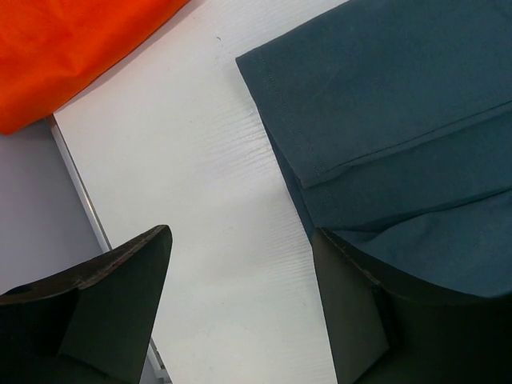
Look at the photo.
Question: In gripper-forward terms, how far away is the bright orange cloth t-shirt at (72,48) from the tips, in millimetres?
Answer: 189 millimetres

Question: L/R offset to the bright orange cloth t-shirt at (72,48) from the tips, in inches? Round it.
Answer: 6 inches to the left

